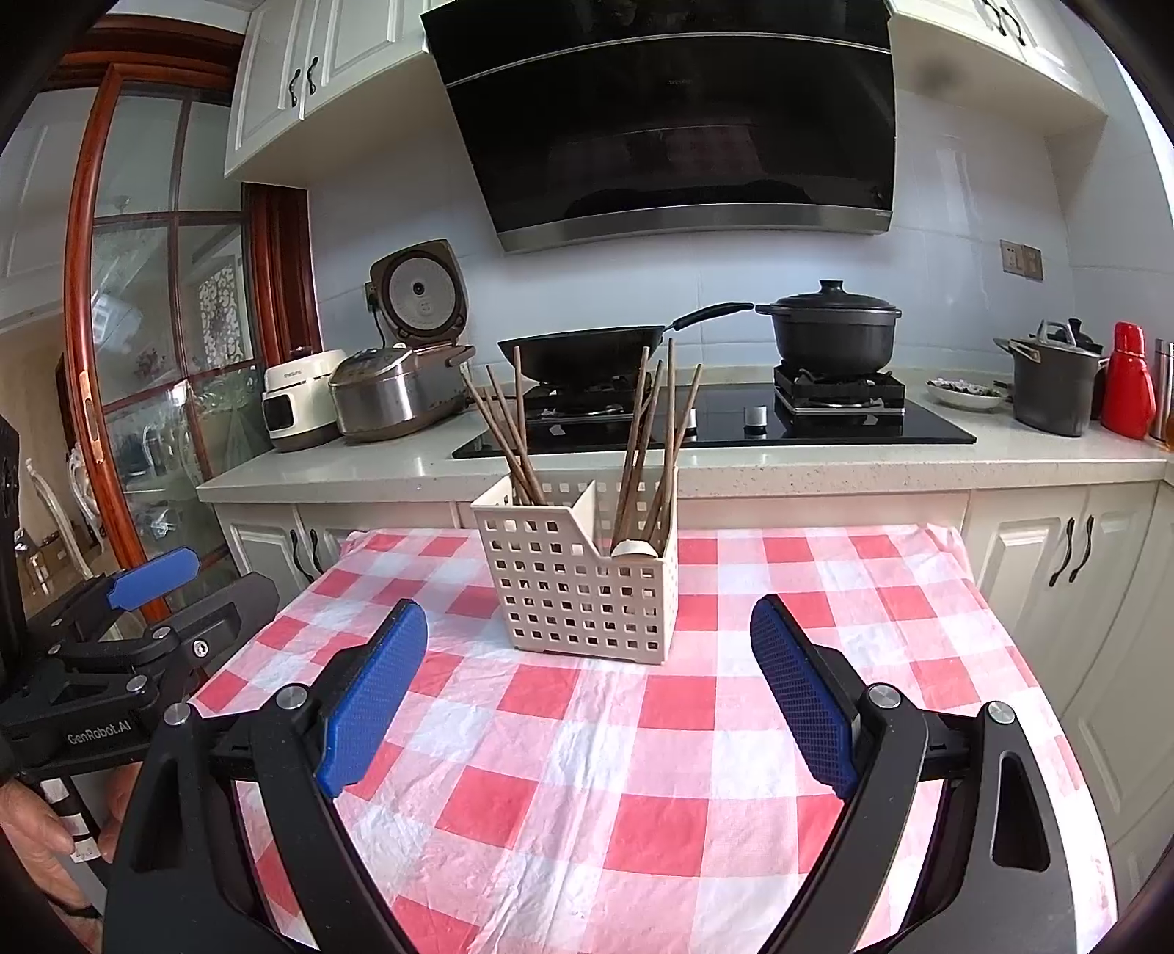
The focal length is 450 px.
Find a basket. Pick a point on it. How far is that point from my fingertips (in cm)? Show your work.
Where the fingertips would meet: at (593, 610), depth ≈ 12.9 cm
Basket: at (569, 597), depth ≈ 34.8 cm
Ahead = object depth - fingertip depth = 34.8 - 12.9 = 21.9 cm
Right of the fingertips ≈ -1.7 cm
Down from the fingertips ≈ 5.1 cm
Straight-line distance = sqrt(ahead^2 + right^2 + down^2) = sqrt(21.9^2 + (-1.7)^2 + 5.1^2) = 22.6 cm
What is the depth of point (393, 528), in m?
0.682
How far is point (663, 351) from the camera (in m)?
1.055
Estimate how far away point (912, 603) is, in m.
0.353
